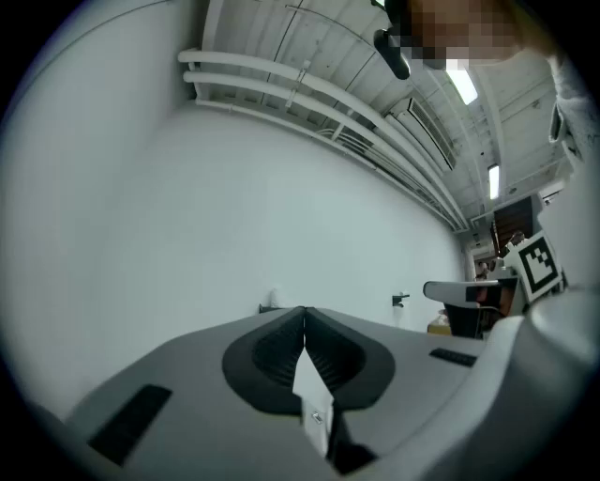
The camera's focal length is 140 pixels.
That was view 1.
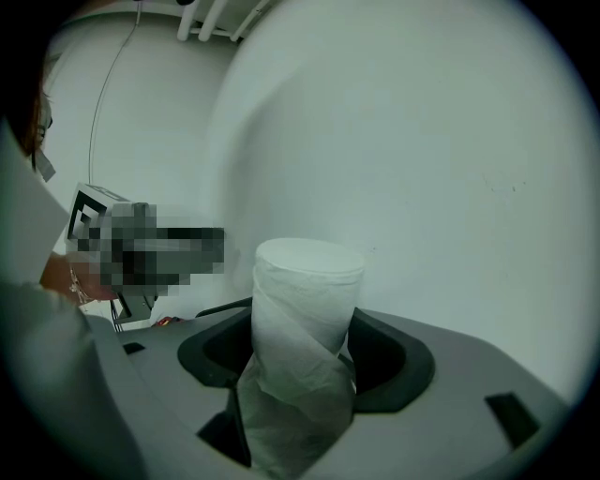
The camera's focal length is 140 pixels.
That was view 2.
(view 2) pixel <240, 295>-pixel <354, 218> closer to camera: Pixel <354, 218>
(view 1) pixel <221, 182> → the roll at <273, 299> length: 0.71 m
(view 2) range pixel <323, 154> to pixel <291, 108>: 0.08 m
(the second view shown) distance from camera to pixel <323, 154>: 0.10 m
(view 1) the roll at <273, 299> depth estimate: 0.65 m
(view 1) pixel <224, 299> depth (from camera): 0.60 m
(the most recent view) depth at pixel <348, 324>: 0.07 m
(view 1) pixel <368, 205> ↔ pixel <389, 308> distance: 0.92 m
